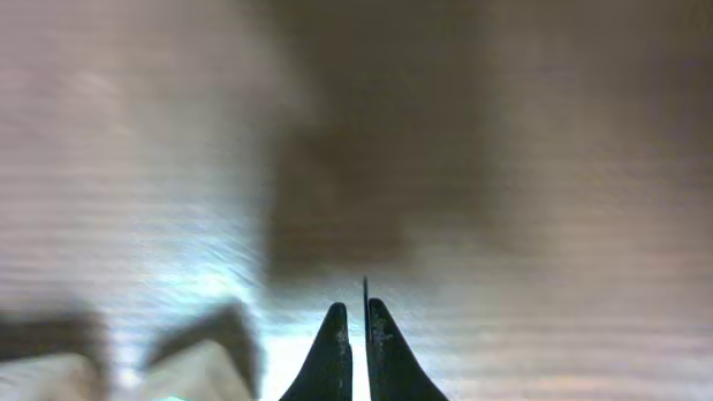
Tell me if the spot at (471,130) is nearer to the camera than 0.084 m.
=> No.
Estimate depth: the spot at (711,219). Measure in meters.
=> 0.129 m.
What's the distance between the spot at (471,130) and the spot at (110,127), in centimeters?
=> 11.3 cm.
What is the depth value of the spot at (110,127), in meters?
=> 0.112 m.
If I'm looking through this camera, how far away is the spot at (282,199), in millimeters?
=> 118 mm.
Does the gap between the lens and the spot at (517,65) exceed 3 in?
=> Yes.
